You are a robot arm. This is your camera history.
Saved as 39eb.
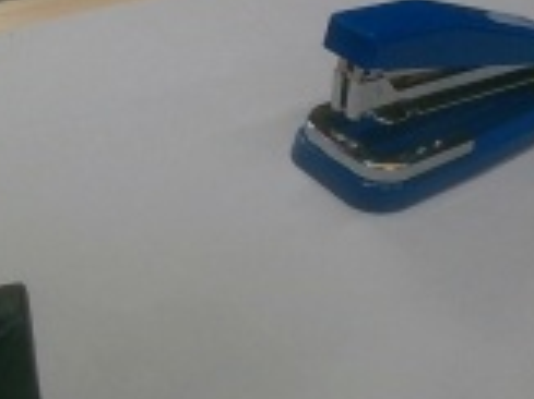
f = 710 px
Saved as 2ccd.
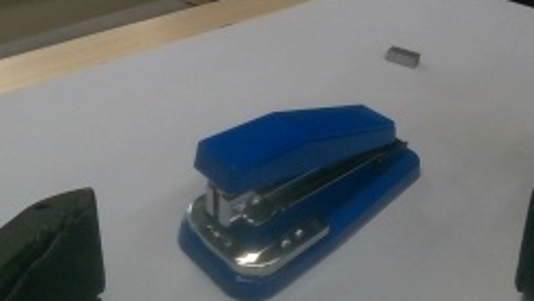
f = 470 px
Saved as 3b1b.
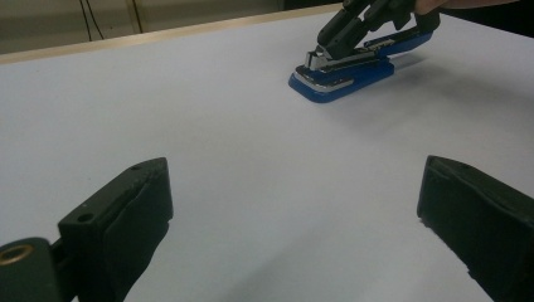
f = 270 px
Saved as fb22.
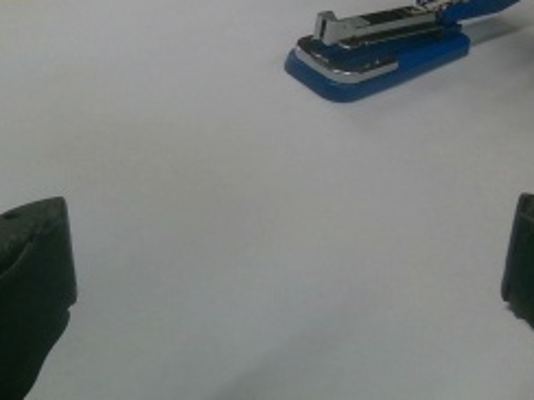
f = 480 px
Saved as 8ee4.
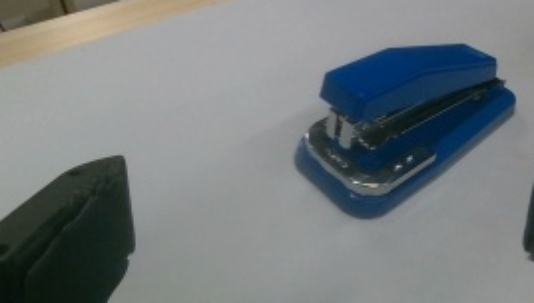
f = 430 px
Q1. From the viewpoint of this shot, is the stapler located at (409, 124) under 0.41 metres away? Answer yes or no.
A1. Yes

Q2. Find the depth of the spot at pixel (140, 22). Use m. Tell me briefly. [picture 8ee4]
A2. About 0.382 metres from the camera.

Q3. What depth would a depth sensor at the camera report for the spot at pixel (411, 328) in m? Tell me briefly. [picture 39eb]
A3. 0.207 metres or so.

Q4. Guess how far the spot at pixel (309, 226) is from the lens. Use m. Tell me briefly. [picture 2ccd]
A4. Approximately 0.204 metres.

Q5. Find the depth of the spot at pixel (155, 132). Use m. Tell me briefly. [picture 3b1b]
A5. The depth is 0.233 metres.

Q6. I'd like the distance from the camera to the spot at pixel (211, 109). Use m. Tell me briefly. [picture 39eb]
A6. Maybe 0.314 metres.

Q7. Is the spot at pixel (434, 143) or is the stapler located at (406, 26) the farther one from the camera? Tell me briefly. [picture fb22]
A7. Farther: the stapler located at (406, 26)

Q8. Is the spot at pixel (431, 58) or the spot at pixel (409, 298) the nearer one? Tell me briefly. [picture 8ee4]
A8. The spot at pixel (409, 298) is closer to the camera.

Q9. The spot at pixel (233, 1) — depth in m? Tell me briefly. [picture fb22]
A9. Estimated at 0.373 metres.

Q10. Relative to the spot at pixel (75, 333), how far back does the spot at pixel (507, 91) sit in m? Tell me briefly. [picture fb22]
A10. Looks like 0.147 metres.

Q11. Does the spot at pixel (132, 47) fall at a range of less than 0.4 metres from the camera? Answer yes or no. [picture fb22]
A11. Yes

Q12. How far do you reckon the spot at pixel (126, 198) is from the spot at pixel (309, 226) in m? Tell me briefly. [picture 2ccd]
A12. About 0.096 metres, straight-line.

